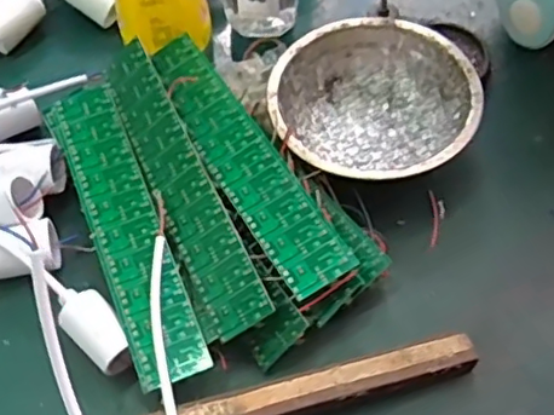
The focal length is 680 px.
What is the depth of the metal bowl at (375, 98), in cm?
43.3
